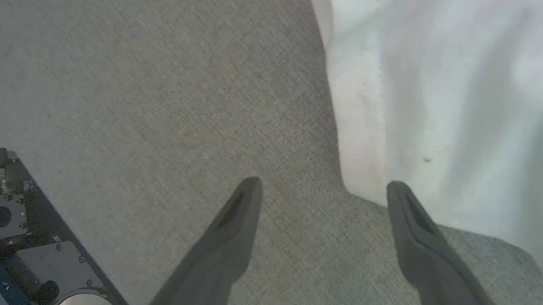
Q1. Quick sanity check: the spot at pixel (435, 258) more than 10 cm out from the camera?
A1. No.

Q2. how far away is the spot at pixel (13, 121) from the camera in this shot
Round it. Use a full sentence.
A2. The estimated depth of the spot at pixel (13, 121) from the camera is 18 cm.

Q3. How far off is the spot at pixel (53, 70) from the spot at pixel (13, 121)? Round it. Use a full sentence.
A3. In the real scene, the spot at pixel (13, 121) and the spot at pixel (53, 70) are separated by 4 cm, point to point.

